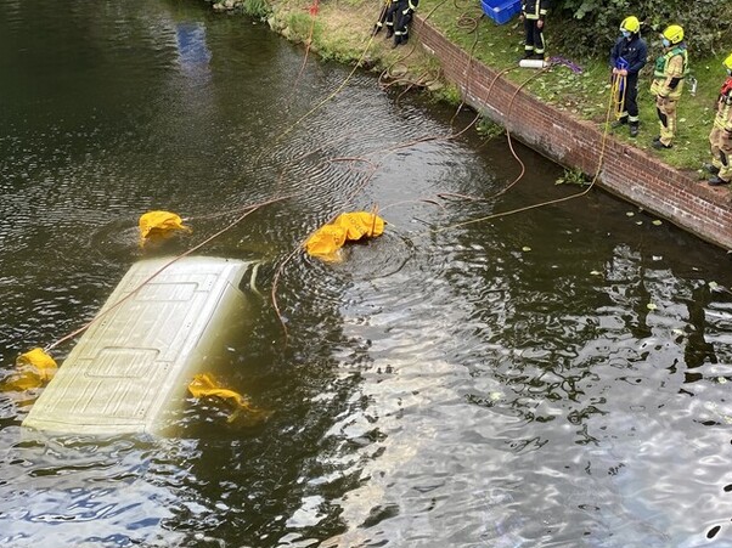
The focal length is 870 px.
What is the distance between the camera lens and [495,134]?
1463 cm

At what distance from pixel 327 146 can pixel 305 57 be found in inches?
197

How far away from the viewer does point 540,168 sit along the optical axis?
1355 centimetres

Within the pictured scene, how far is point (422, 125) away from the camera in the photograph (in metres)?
15.2

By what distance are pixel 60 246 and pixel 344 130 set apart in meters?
5.35

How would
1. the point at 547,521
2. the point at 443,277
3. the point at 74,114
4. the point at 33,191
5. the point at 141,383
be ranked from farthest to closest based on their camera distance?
the point at 74,114
the point at 33,191
the point at 443,277
the point at 141,383
the point at 547,521

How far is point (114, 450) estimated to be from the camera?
8243 mm

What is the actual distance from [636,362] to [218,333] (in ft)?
14.9

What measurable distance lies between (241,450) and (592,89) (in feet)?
28.1

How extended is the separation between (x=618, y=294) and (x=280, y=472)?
185 inches

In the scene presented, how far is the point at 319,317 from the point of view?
10.2 meters

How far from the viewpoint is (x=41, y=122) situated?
15760 mm

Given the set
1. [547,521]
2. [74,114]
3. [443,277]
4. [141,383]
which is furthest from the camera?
[74,114]

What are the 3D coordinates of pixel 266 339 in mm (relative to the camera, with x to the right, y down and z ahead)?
(-1106, 735, 9830)

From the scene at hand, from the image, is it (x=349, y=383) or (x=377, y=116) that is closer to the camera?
(x=349, y=383)

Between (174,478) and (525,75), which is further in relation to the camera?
(525,75)

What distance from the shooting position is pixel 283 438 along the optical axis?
333 inches

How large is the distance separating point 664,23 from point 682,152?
2964 mm

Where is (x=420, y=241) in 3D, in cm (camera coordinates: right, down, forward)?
(72, -44, 1157)

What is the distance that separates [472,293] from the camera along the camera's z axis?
34.4 feet

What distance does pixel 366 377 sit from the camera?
9191 millimetres

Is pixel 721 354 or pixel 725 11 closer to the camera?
pixel 721 354

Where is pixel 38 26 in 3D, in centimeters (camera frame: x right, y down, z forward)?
(-798, -605, 2152)
